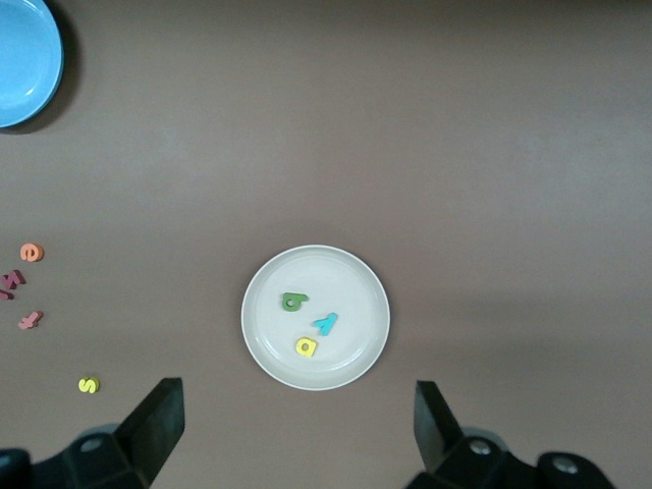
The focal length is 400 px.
Still short of the plate near (x=316, y=338) after the jaws advance 0.7 m straight ahead?
no
